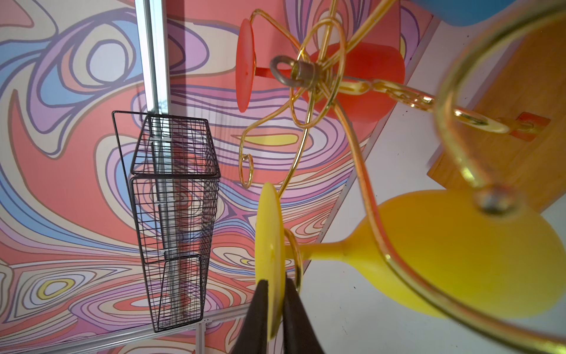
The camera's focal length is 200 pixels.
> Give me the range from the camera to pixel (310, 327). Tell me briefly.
Roughly 6.5 cm.
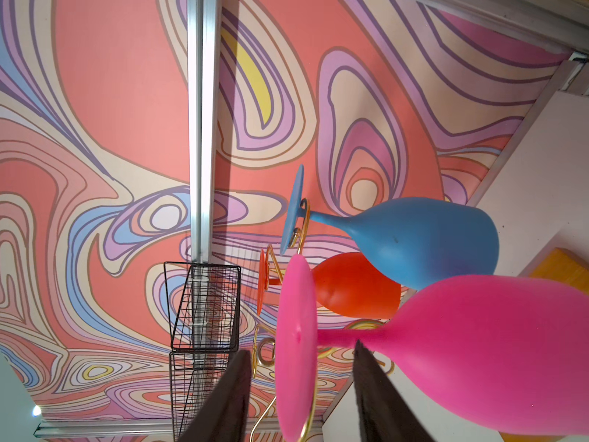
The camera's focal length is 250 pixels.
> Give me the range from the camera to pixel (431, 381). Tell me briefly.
Roughly 12.3 cm.
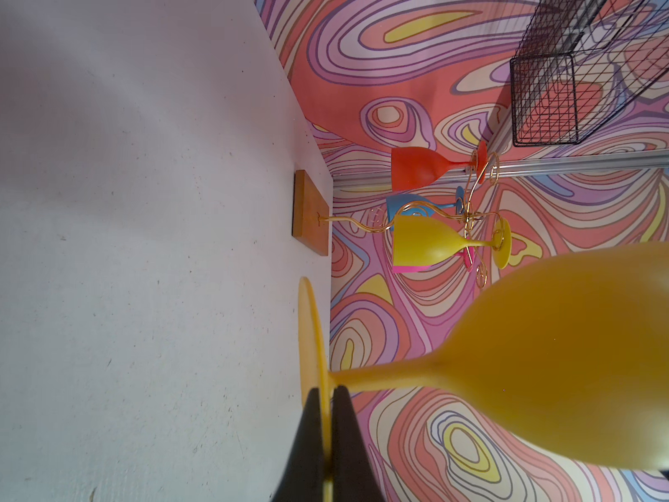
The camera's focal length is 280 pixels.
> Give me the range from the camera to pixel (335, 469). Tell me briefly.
Roughly 6.4 cm.
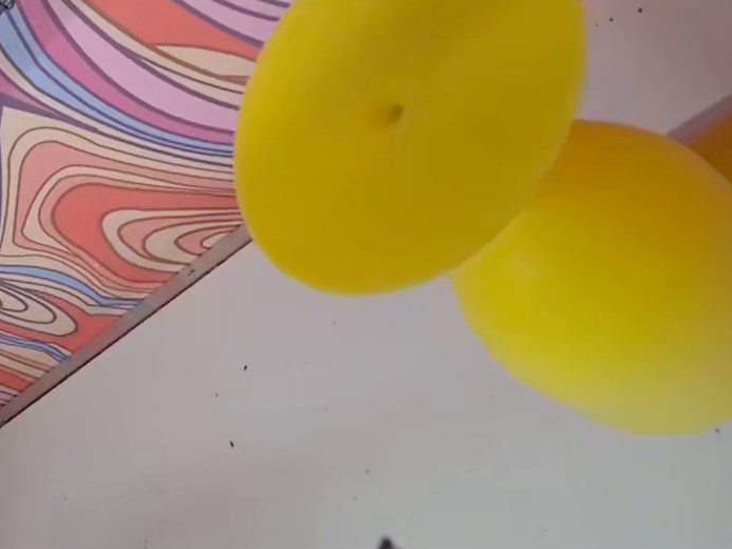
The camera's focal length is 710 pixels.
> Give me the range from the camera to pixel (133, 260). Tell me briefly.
Roughly 70.7 cm.
